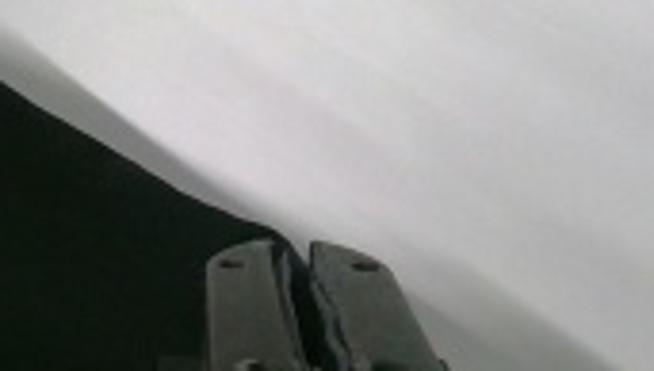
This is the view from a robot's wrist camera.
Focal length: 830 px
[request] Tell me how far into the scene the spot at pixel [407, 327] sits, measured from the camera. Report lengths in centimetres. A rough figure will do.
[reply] The spot at pixel [407, 327] has a depth from the camera of 9 cm.
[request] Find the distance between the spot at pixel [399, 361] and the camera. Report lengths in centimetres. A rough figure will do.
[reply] The spot at pixel [399, 361] lies at roughly 8 cm from the camera.
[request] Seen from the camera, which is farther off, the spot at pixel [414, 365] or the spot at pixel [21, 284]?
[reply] Of the spot at pixel [414, 365] and the spot at pixel [21, 284], the one with the larger depth is the spot at pixel [21, 284].
